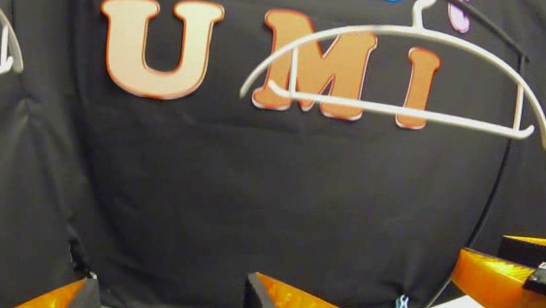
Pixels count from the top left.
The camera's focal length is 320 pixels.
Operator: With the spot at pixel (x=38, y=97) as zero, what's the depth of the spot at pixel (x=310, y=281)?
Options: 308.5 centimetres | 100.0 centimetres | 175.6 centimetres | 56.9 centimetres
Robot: 56.9 centimetres
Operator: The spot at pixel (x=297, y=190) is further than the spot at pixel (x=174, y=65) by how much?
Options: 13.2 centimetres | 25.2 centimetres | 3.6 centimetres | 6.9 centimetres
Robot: 25.2 centimetres
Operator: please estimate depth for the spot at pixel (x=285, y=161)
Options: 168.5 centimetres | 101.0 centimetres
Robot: 101.0 centimetres
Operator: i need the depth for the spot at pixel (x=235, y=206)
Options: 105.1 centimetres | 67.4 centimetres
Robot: 105.1 centimetres
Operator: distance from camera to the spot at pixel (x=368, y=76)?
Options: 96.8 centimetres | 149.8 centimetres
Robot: 96.8 centimetres
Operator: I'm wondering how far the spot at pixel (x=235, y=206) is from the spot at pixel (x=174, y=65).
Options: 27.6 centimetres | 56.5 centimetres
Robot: 56.5 centimetres
